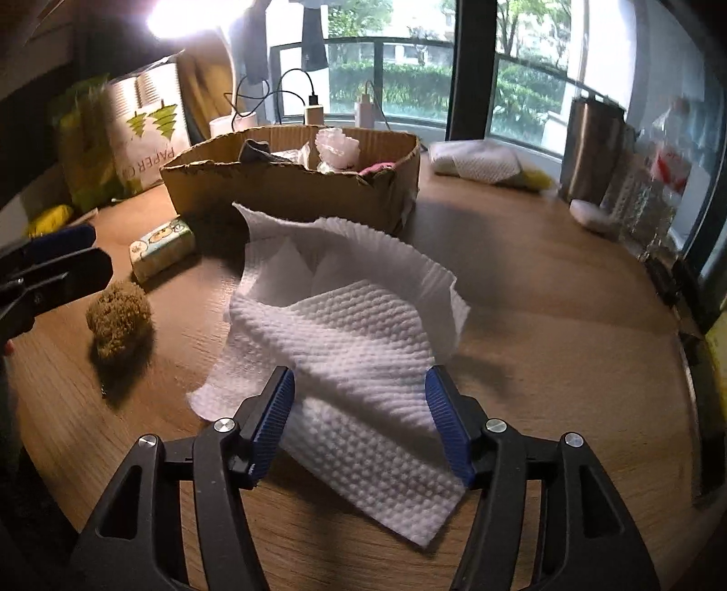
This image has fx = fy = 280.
Comparing how far the folded cloth at (x=477, y=162) and the white paper towel at (x=346, y=328) are from the camera, the nearer is the white paper towel.
Comparing how far the surface at (x=372, y=132) and the surface at (x=293, y=403) are from the camera, the nearer is the surface at (x=293, y=403).
Comparing how far the surface at (x=567, y=389) and the surface at (x=313, y=464) are from the camera, the nearer is the surface at (x=313, y=464).
Comparing how far the surface at (x=583, y=257) and the surface at (x=582, y=354) are from the camera, the nearer is the surface at (x=582, y=354).
The estimated depth of the surface at (x=334, y=208) from the camera is 7.5 inches.
